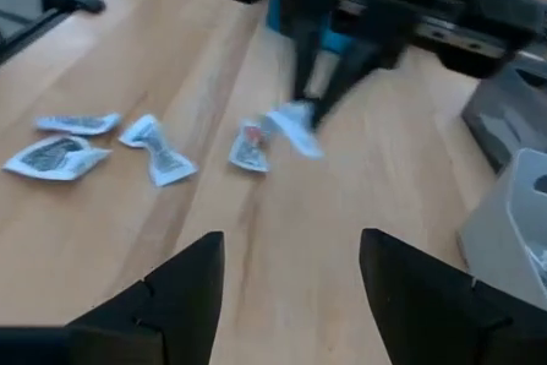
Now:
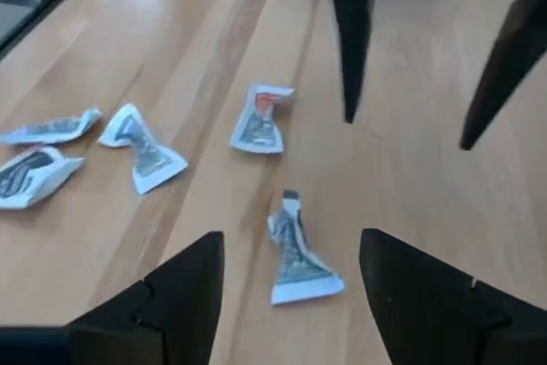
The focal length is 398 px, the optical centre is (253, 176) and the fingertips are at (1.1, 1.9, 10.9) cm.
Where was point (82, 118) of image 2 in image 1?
[105, 118]
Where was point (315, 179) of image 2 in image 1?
[290, 196]
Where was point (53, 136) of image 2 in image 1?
[80, 128]
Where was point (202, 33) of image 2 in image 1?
[195, 73]
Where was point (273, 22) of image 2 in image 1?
[252, 75]
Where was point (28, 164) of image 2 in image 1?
[64, 147]
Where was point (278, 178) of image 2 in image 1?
[263, 192]
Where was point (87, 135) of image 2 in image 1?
[109, 133]
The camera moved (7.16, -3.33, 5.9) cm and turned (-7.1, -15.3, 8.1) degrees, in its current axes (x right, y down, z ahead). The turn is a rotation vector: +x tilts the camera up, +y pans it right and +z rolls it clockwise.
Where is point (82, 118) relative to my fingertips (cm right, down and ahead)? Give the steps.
Same point in image 1: (105, 118)
Lens distortion: small
Without the rotation = (105, 118) rotated by (7.1, 15.3, -8.1) degrees = (206, 85)
Parallax in x = 206 - 82 = 124 px
Pixels from centre = 206 - 253 = -47 px
Depth = (focal length * move right - pixels from centre * move ahead) / parallax = (398 * 7.16 - (-47) * 5.9) / 124 = (2849.68 - (-277.3)) / 124 = 3126.98 / 124 = 25.2 cm
Right of the camera = (x - centre x) * depth / focal length = (82 - 253) * 25.2 / 398 = -10.8 cm
Down from the camera = (y - centre y) * depth / focal length = (118 - 176) * 25.2 / 398 = -3.7 cm
Offset = (right, down, depth) - fingertips = (-10.8, -3.7, 25.2) - (1.1, 1.9, 10.9) = (-11.9, -5.6, 14.3) cm
Between the fingers? no
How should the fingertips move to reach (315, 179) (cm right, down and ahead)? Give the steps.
Same point in image 1: (290, 196)
Lens distortion: small
Without the rotation = (290, 196) rotated by (7.1, 15.3, -8.1) degrees = (402, 132)
Parallax in x = 402 - 315 = 87 px
Pixels from centre = 402 - 253 = 149 px
Depth = (focal length * move right - pixels from centre * move ahead) / parallax = (398 * 7.16 - 149 * 5.9) / 87 = (2849.68 - 879.1) / 87 = 1970.58 / 87 = 22.7 cm
Right of the camera = (x - centre x) * depth / focal length = (315 - 253) * 22.7 / 398 = 3.5 cm
Down from the camera = (y - centre y) * depth / focal length = (179 - 176) * 22.7 / 398 = 0.2 cm
Offset = (right, down, depth) - fingertips = (3.5, 0.2, 22.7) - (1.1, 1.9, 10.9) = (2.4, -1.7, 11.8) cm
Between the fingers? no
